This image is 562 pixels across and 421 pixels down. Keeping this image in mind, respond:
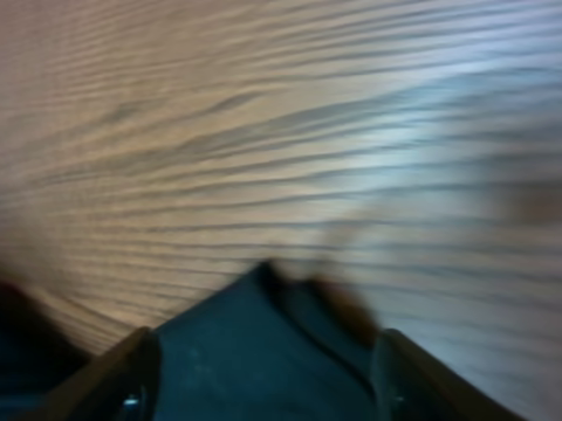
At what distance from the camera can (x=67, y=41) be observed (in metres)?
0.211

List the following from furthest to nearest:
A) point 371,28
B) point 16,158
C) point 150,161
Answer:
point 16,158 > point 150,161 > point 371,28

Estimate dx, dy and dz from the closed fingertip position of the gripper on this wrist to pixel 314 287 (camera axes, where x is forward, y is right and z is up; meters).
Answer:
(0.070, 0.018, 0.001)

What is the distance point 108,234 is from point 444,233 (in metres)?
0.181

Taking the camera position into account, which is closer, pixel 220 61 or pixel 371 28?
pixel 371 28

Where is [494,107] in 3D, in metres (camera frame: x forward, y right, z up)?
(0.124, 0.069, 0.033)

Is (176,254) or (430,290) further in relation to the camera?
(176,254)

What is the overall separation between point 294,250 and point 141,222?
93 millimetres

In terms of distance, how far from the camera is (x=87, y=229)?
0.230 meters

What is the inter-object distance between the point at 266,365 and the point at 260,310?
0.028 metres

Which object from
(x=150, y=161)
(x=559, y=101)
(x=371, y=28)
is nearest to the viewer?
(x=559, y=101)

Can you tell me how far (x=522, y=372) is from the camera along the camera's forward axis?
0.133 metres

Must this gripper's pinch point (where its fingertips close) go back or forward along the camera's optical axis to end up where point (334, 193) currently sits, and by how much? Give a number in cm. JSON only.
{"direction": "forward", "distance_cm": 5.9}

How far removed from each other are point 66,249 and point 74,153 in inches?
2.56

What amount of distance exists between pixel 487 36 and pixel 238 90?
9.5 centimetres

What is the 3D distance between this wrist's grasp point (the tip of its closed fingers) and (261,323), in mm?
84

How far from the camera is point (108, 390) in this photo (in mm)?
66

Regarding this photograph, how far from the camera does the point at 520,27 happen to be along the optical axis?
118 millimetres

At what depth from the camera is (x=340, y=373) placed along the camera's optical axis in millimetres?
163

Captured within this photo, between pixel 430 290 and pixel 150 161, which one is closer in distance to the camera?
pixel 430 290

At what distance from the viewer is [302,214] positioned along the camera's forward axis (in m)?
0.162

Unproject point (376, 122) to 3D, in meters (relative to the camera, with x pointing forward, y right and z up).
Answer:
(0.142, 0.035, 0.033)

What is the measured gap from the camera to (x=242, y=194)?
17.3cm

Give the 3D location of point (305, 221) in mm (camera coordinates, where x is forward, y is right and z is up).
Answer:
(162, 10, -5)

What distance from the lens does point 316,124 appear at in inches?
6.00

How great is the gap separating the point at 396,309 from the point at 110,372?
0.368 ft

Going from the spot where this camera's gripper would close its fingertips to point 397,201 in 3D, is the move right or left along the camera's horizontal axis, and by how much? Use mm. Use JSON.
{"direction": "right", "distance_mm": 47}
